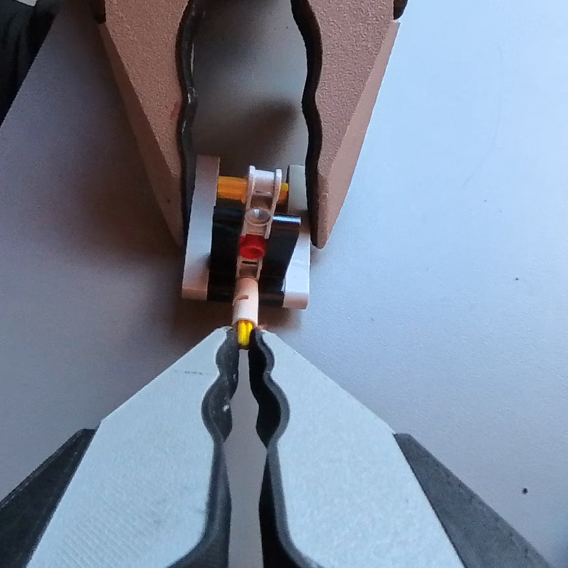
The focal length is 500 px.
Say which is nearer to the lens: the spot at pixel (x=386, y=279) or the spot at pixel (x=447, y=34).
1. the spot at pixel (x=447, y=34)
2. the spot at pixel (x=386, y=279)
2

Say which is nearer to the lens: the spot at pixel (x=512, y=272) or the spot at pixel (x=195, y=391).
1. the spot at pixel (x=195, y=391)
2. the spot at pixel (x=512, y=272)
1

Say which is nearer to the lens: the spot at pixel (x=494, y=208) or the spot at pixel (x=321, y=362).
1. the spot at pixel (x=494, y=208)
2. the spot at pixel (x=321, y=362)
2

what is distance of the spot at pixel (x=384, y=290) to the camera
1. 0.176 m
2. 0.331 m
1

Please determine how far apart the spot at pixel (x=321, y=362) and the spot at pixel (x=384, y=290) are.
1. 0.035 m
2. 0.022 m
1

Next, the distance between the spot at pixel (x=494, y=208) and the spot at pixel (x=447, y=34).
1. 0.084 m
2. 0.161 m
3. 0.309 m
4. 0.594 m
1

